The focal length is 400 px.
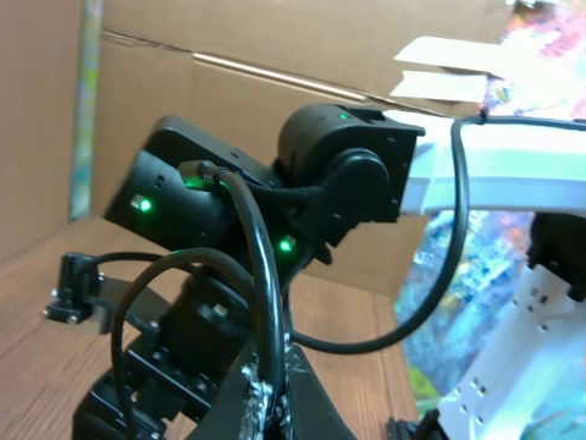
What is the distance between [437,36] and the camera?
0.785 metres

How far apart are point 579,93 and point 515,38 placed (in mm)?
173

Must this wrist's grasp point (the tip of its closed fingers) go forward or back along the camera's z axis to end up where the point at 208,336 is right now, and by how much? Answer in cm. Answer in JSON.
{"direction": "forward", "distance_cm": 13.8}

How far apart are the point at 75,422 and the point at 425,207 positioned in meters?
0.230

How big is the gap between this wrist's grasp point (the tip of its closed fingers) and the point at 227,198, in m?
0.146

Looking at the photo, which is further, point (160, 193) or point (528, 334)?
point (528, 334)

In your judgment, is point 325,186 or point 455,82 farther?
point 455,82

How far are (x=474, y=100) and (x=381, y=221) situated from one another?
0.711 meters

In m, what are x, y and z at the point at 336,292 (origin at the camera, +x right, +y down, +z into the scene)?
(0.103, 0.174, 0.953)

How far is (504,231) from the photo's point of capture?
0.916 metres

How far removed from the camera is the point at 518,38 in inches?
30.62

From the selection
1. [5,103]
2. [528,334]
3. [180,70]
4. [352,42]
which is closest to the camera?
[528,334]

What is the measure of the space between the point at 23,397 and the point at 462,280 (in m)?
0.901

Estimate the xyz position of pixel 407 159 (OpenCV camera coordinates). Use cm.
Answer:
(6.4, -3.4, 22.7)

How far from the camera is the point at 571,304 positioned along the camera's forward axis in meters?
0.317

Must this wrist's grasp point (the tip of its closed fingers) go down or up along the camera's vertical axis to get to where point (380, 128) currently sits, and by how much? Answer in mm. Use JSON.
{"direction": "up", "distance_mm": 83}

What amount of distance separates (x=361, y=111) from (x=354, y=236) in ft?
2.380

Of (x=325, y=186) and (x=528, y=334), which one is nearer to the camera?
(x=325, y=186)

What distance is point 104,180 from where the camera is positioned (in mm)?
964

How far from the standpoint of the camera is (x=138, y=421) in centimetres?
20.6

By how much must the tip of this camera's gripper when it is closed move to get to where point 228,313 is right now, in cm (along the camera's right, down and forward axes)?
(-3.4, 2.2, 13.9)

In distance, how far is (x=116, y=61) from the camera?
86.5 centimetres

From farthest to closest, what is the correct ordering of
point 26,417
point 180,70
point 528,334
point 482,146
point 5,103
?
point 180,70 → point 5,103 → point 26,417 → point 528,334 → point 482,146

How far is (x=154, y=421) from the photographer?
213 mm

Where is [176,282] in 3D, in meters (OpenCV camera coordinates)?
(-0.245, 0.132, 0.825)

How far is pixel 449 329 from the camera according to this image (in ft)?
3.364

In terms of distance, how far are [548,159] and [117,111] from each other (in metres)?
0.887
